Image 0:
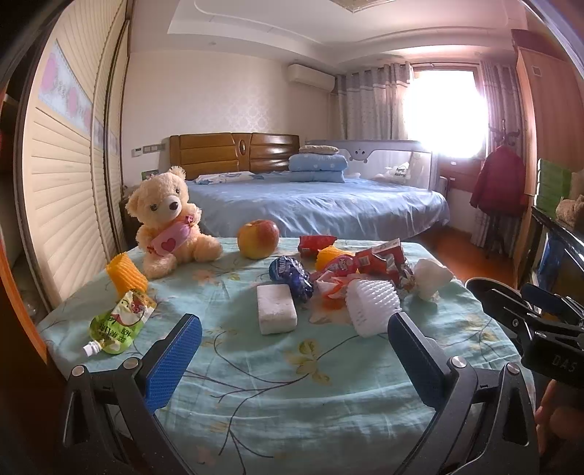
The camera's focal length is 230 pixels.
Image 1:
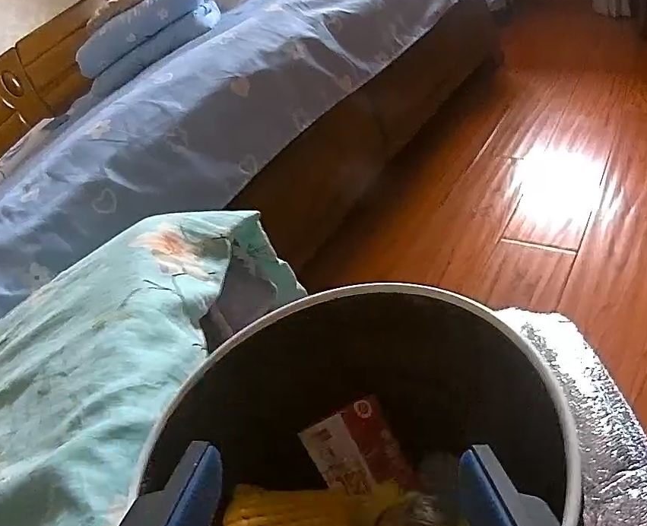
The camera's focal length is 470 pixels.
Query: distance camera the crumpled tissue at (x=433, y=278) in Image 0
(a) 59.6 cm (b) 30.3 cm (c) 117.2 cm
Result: b
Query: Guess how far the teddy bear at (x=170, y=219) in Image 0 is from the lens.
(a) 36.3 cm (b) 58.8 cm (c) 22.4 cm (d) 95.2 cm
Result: a
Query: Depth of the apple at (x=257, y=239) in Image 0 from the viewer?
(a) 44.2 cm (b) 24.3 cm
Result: a
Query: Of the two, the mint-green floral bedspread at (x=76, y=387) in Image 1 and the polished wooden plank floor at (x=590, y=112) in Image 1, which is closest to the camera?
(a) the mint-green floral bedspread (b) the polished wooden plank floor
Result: a
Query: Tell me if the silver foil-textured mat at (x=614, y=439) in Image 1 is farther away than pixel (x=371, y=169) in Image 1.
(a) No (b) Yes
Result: a
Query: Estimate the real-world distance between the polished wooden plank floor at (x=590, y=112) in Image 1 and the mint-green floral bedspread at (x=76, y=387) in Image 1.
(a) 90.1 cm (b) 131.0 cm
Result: b
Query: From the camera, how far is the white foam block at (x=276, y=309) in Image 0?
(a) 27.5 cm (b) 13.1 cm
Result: a
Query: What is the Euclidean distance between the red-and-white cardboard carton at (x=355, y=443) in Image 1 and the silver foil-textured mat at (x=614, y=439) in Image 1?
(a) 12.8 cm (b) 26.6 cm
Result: b
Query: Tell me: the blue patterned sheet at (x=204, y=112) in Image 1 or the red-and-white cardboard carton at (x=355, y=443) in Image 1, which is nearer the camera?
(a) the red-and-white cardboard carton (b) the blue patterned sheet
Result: a
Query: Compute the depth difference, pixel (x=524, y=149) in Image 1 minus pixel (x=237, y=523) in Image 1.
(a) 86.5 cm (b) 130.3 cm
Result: a
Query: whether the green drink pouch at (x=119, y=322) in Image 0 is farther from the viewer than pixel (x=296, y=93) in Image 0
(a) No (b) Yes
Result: a
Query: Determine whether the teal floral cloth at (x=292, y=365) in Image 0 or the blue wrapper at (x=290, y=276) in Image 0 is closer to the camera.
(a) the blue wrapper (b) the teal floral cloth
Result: b
